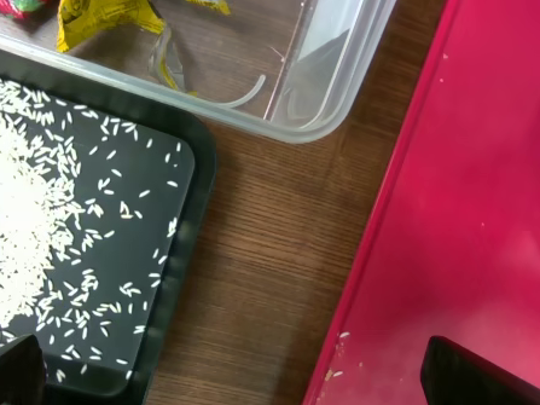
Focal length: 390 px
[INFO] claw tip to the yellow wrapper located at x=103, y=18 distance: 17 centimeters
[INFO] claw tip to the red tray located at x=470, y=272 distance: 23 centimeters
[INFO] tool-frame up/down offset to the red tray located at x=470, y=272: down: 8 centimeters
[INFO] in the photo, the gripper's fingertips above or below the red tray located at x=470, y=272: below
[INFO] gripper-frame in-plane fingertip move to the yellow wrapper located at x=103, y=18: left: 6 centimeters, up: 8 centimeters
